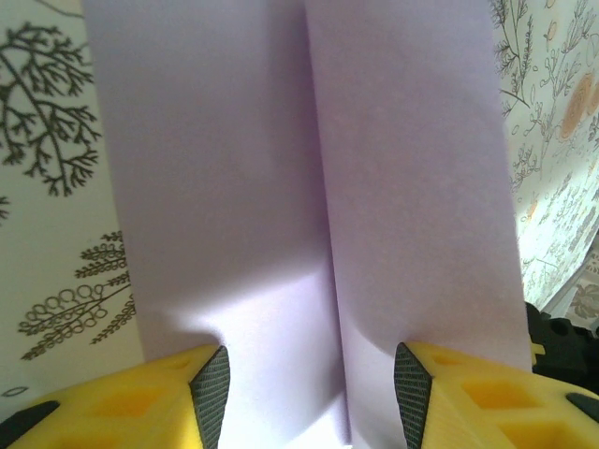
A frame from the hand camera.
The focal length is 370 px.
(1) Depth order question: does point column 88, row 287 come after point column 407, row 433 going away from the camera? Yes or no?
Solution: no
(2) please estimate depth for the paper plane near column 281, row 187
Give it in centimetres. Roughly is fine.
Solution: 9 cm
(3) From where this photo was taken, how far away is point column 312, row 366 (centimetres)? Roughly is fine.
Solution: 13 cm
